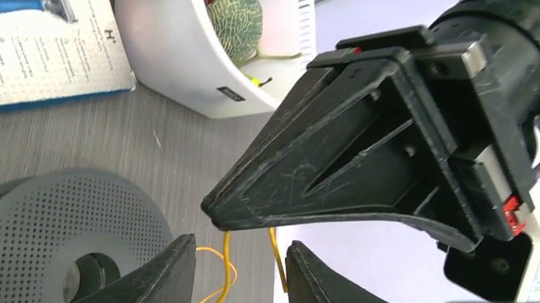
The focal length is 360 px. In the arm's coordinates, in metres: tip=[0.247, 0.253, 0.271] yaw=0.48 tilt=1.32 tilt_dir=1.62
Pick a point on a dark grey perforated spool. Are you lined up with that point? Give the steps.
Dark grey perforated spool: at (17, 238)
Going straight down, the gripper lands at: (7, 252)
Offset right in the picture ~ 0.005 m
Offset up in the picture ~ 0.010 m
Picture right, in the arm's axes = (cos(yaw), sin(yaw)) = (cos(0.48), sin(0.48)) = (0.887, 0.462)
Picture up, in the arm's axes = (-sin(yaw), cos(yaw)) = (-0.462, 0.887)
Move = offset right * picture right + offset up * picture up = 0.005 * (0.887, 0.462) + 0.010 * (-0.462, 0.887) = (0.000, 0.011) m
Target = tip + move = (0.247, 0.253) + (0.000, 0.011) = (0.247, 0.264) m
Distance to move = sqrt(0.000**2 + 0.011**2) = 0.011 m
Lined up (within 0.02 m)? 0.011 < 0.02, so yes
